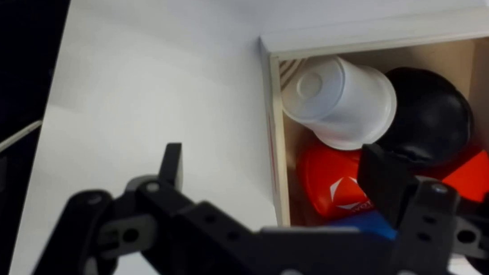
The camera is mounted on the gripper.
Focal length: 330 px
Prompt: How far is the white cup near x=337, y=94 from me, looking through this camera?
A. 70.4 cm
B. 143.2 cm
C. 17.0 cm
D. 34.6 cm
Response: C. 17.0 cm

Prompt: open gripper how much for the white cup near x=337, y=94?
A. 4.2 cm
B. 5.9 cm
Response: B. 5.9 cm

